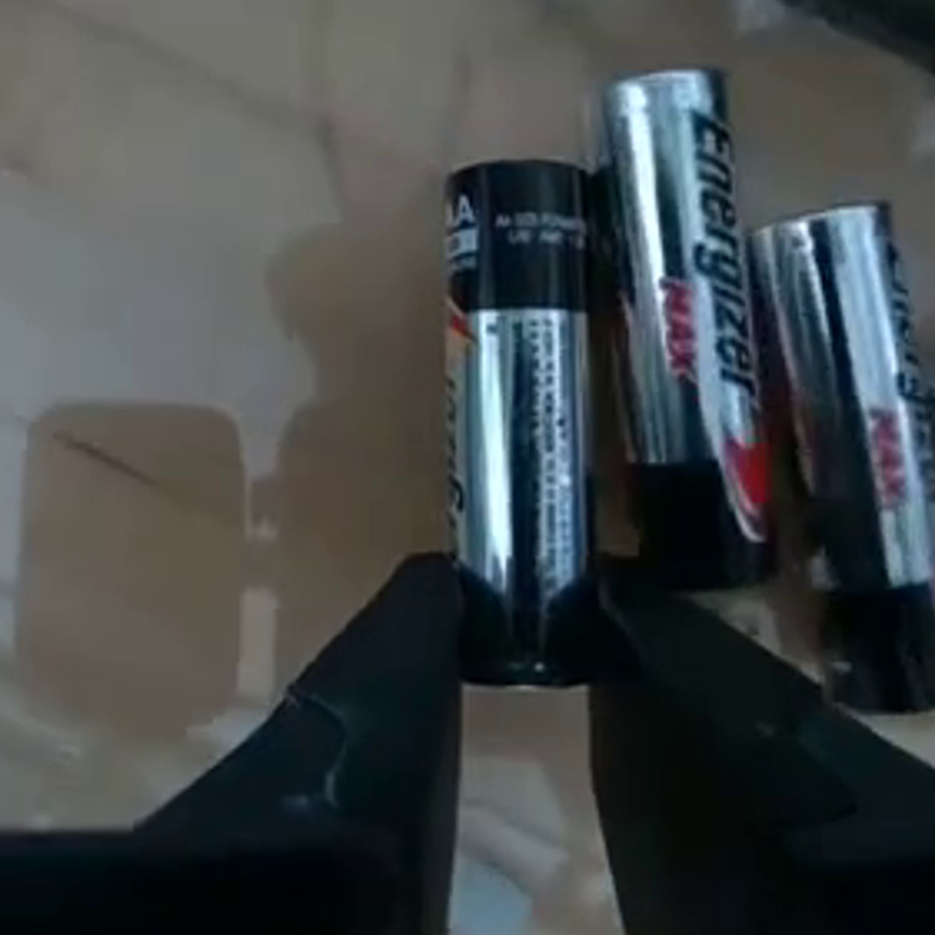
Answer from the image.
- how long is the thing, the silver-and-black battery at <514, 197>
Round it. Answer in a sentence.
- It measures roughly 5 cm.
- How far from the camera would you say the silver-and-black battery at <514, 197> is? Round it. Tell me briefly.
- Around 10 cm.
